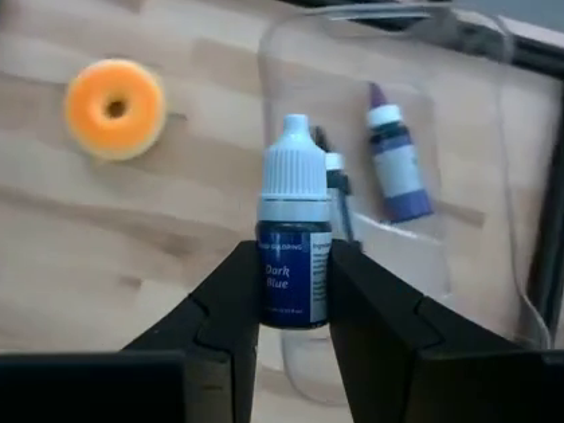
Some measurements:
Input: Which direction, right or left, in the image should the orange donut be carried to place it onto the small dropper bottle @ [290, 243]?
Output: right
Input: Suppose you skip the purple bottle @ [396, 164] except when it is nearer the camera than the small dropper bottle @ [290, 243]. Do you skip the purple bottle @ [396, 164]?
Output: yes
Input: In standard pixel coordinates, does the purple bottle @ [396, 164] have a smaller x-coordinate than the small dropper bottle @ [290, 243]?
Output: no
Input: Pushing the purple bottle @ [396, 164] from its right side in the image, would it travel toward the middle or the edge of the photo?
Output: the middle
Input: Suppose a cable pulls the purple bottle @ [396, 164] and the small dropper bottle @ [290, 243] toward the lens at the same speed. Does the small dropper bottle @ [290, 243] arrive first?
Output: yes
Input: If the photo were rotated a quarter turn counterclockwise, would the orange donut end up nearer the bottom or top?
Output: bottom
